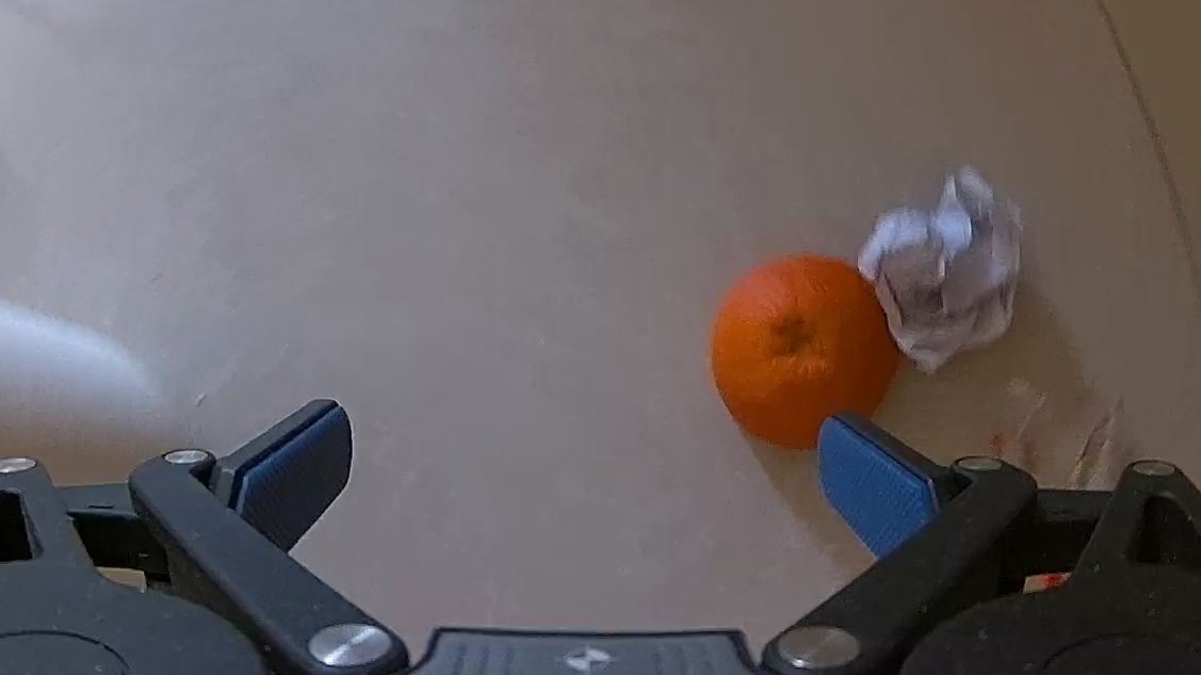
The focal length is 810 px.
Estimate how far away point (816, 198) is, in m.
0.321
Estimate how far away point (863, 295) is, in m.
0.296
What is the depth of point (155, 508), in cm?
7.9
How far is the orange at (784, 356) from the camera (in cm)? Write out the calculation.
Real span ≈ 7.2 cm
Edge pixels: (719, 393), (879, 304)
Span in pixels = √((879 - 719)² + (393 - 304)²) = 183 px
Distance from the camera = focal length × real span / span in pixels = 810 × 7.2 / 183 = 31.9 cm
